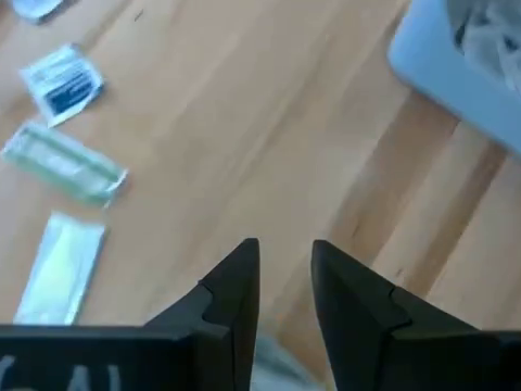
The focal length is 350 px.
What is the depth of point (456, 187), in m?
0.265
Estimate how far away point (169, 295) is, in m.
0.245
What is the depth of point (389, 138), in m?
0.269
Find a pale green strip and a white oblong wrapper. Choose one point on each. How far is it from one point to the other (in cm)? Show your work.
Pale green strip: at (64, 163), depth ≈ 25.6 cm
White oblong wrapper: at (61, 266), depth ≈ 24.4 cm
Offset in the image plane ≈ 7.3 cm
Depth offset = 25.6 - 24.4 = 1.2 cm
Distance = √(offset in the image plane² + depth offset²) = √(7.3² + 1.2²) = 7.4 cm
